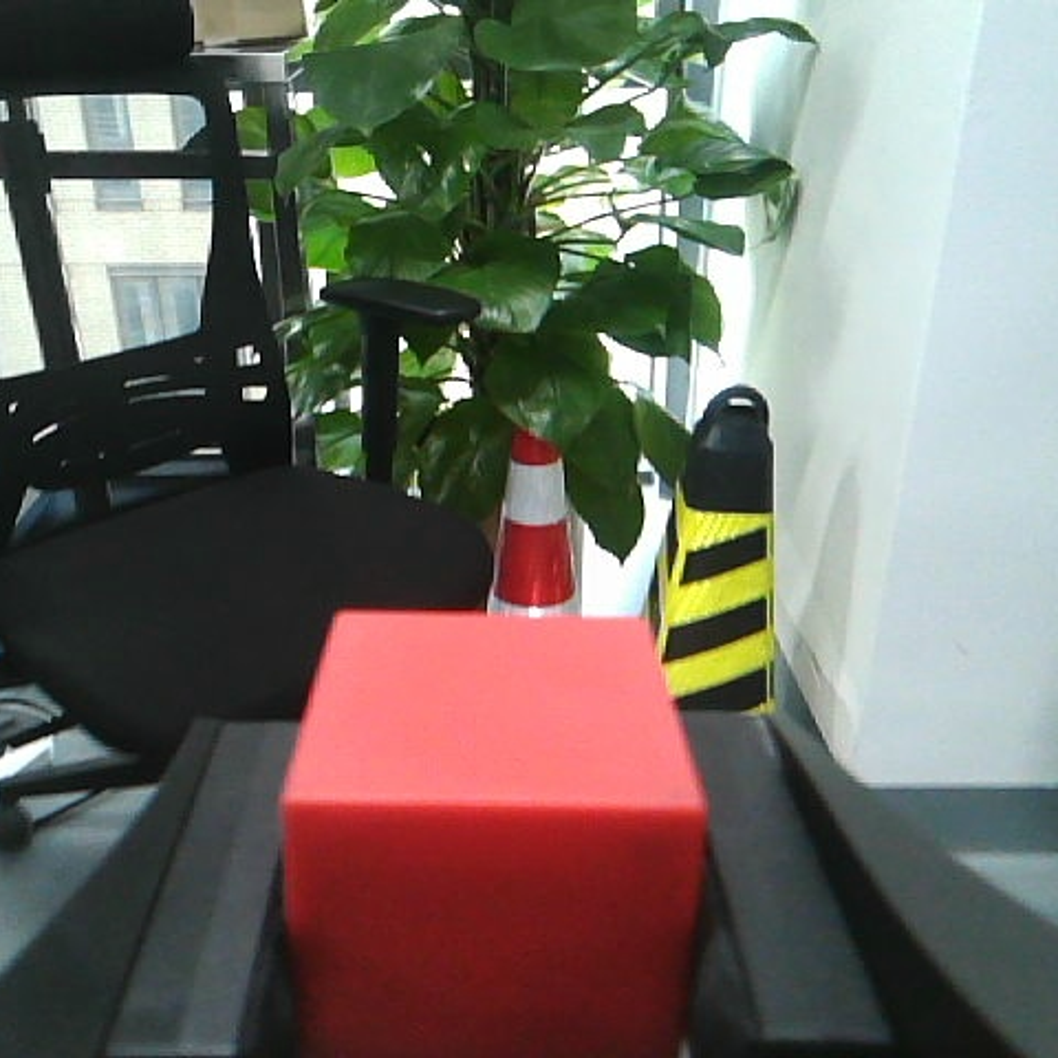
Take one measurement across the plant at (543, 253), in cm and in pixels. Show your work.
Real size ≈ 64.3 cm
Opposite edges: (304, 201), (713, 290)
Size in pixels = √((713 − 304)² + (290 − 201)²) = 419 px
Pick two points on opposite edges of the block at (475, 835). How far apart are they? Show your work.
Real size ≈ 3.1 cm
Opposite edges: (285, 835), (706, 835)
Size in pixels = 706 − 285 = 421 px
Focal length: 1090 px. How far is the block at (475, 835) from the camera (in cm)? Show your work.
Depth = focal length × real size / size in pixels = 1090 × 3.1 / 421 = 8.0 cm
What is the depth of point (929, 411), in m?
1.199
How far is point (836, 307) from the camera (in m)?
1.426
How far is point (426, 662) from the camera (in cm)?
9.5
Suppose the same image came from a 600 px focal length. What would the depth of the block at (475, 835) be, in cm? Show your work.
Depth = focal length × real size / size in pixels = 600 × 3.1 / 421 = 4.4 cm
